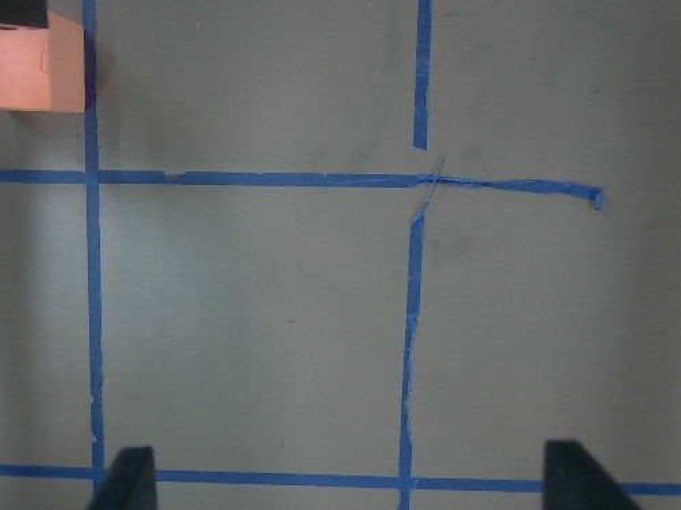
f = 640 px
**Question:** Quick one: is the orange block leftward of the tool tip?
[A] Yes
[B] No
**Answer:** A

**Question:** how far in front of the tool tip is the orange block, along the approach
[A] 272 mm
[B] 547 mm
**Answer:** A

